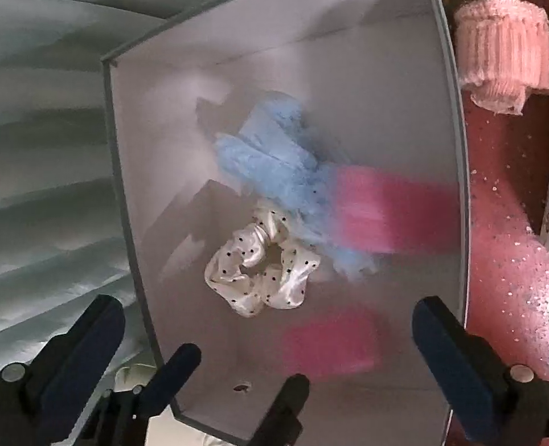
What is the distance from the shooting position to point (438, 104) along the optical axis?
191 mm

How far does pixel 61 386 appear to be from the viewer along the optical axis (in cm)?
6.9

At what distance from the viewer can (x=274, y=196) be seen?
229 millimetres

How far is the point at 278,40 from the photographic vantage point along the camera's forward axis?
21.9 cm

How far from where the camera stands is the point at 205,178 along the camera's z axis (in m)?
0.293

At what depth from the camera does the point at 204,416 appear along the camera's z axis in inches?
10.08

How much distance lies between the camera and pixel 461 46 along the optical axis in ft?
0.482

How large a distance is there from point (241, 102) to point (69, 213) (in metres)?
0.469

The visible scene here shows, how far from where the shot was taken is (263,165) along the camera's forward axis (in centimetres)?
21.8

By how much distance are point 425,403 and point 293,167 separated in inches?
7.93

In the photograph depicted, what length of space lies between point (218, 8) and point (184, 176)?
147mm

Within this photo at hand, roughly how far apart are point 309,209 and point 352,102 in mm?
78

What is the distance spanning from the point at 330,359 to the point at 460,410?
20.0cm

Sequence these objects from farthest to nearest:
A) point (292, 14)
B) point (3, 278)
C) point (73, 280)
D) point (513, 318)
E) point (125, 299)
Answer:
1. point (125, 299)
2. point (73, 280)
3. point (3, 278)
4. point (513, 318)
5. point (292, 14)

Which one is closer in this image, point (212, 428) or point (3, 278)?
point (212, 428)

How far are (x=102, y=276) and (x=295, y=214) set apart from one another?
62.1 centimetres

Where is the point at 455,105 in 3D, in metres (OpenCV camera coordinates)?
(0.066, -0.042, 0.111)

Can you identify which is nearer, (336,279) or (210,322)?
(336,279)

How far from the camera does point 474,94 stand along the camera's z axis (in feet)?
0.498

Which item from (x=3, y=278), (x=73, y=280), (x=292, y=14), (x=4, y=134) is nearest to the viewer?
(x=292, y=14)

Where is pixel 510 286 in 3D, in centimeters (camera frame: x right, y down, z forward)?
(15.7, 4.5, 19.4)

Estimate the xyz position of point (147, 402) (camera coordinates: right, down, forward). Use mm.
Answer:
(-74, 107, 179)

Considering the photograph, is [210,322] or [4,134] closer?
[210,322]
